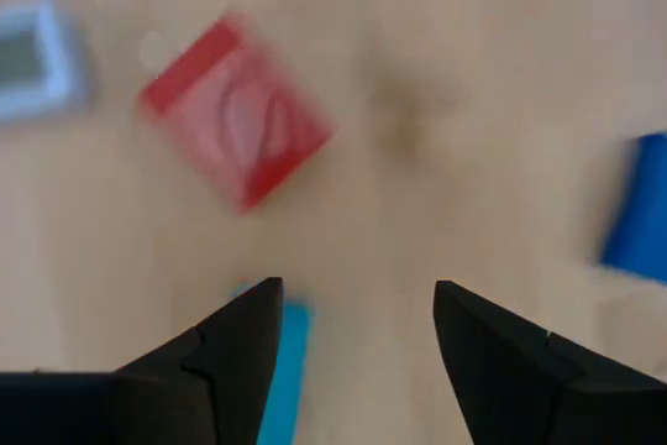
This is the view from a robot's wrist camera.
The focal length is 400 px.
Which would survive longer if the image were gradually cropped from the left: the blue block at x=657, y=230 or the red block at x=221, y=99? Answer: the blue block
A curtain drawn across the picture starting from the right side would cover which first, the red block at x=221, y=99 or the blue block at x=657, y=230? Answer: the blue block
